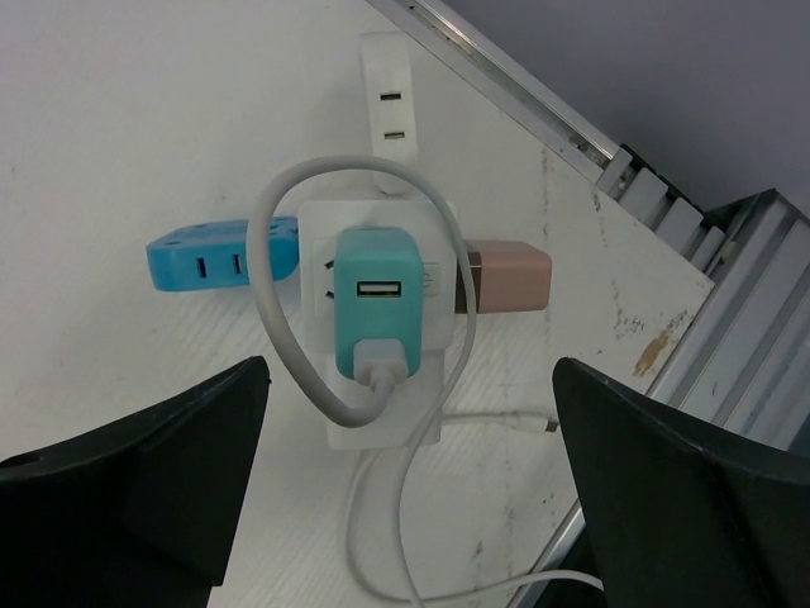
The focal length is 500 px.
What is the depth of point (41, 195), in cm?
23.6
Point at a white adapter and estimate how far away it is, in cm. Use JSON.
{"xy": [384, 50], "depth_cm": 17.8}
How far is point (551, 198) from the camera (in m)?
0.276
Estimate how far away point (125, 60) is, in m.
0.244
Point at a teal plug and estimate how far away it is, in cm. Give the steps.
Pixel: (377, 260)
Edges: (334, 303), (422, 303)
Apparent size = 422 - 334 = 88 px
Real size ≈ 2.7 cm
Distance = focal length × real size / apparent size = 500 × 2.7 / 88 = 15.3 cm
